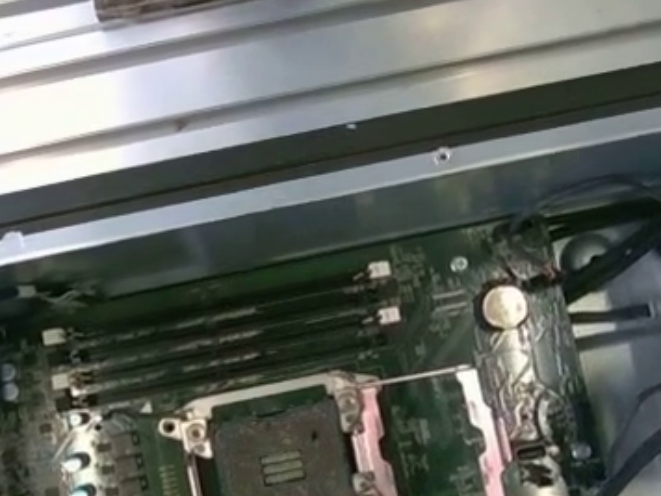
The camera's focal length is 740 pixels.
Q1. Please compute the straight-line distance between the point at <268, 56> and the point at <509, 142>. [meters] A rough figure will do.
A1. 0.21

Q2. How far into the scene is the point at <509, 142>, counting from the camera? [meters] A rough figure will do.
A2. 0.20

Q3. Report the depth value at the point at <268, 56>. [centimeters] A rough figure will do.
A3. 38

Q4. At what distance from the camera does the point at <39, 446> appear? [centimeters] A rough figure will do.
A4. 32

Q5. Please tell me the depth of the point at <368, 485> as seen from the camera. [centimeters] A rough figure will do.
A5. 32

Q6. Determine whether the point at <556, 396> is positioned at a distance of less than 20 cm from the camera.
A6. No.

